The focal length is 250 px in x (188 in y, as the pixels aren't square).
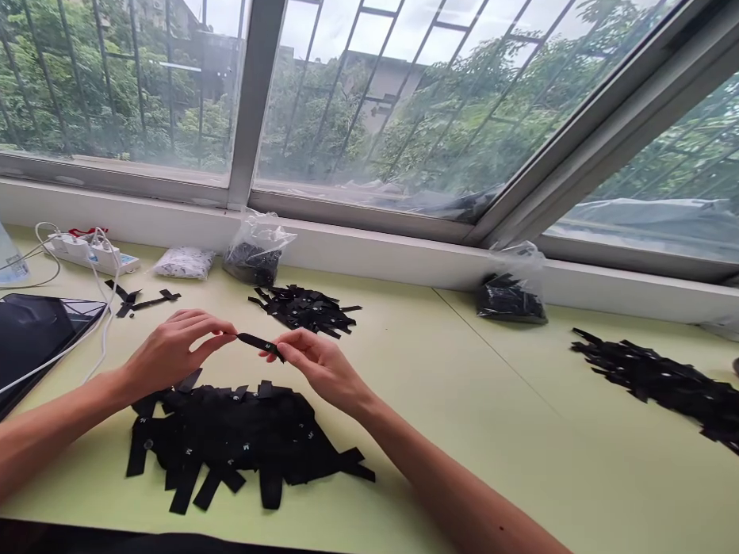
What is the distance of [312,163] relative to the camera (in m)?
4.49

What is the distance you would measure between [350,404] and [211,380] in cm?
36.3

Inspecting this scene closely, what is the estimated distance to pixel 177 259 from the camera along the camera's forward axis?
429mm

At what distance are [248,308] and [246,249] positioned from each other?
6.01 inches

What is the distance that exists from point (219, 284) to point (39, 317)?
405mm

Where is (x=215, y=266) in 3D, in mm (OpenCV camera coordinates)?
(-351, -34, 513)

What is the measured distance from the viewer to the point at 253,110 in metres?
0.43

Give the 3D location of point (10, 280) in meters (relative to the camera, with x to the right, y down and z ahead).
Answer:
(-0.611, 0.011, 0.234)

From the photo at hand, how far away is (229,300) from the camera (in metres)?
0.44

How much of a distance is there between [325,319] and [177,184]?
55.2 centimetres

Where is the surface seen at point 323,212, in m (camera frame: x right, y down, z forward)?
(-0.110, -0.219, 0.647)

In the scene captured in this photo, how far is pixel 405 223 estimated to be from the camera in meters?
0.77

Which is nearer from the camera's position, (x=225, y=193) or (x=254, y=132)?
(x=254, y=132)

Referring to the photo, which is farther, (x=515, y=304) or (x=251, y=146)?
(x=515, y=304)

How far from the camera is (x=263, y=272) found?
1.646 feet

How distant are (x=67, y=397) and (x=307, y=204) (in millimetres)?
640

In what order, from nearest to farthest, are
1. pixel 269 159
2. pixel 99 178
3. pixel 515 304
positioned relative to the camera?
1. pixel 99 178
2. pixel 515 304
3. pixel 269 159

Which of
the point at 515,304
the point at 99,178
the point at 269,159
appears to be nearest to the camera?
the point at 99,178

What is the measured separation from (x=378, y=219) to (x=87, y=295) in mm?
711

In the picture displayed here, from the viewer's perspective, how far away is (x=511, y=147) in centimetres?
182.0

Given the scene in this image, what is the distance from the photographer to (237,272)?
480mm

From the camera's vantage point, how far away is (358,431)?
0.34 meters
